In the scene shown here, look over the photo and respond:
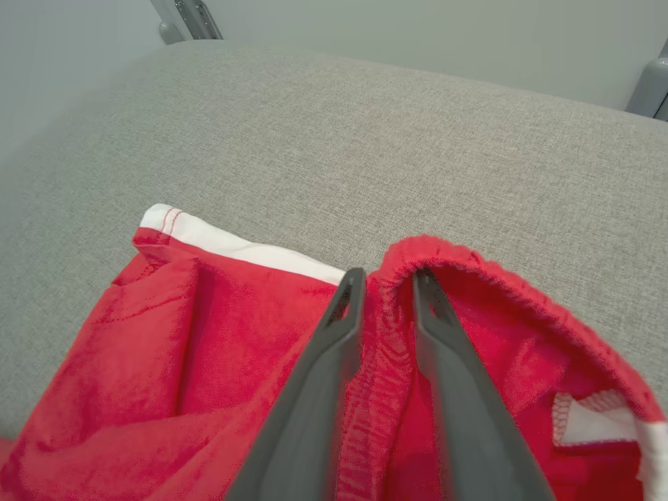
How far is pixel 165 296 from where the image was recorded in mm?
177

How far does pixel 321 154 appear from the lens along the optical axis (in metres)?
0.244

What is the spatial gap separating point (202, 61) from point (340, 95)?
0.629 feet

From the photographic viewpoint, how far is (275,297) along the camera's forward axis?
17.2 centimetres

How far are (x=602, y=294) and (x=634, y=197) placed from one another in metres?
0.071

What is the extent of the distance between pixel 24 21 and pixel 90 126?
0.471m

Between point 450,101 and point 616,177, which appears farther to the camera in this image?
point 450,101

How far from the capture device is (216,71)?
0.358 m

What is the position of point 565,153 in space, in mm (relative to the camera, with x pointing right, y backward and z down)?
(147, -202, -62)

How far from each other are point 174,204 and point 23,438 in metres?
0.151

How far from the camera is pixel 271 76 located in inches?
12.83

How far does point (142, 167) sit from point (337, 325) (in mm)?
268

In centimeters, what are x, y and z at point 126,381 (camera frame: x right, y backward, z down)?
(-9.2, -16.2, 5.8)

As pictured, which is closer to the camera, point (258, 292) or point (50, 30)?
point (258, 292)

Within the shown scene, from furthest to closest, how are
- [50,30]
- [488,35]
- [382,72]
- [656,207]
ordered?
[50,30]
[488,35]
[382,72]
[656,207]

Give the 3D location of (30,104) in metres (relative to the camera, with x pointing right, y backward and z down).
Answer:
(-0.550, -0.658, -0.267)

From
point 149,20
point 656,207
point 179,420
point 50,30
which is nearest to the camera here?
point 179,420

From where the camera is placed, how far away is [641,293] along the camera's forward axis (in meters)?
0.143

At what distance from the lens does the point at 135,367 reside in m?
0.165

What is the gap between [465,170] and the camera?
20.8 cm

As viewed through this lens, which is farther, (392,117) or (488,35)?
(488,35)

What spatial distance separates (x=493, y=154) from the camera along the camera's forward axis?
211mm

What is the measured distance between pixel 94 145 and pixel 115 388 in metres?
0.257
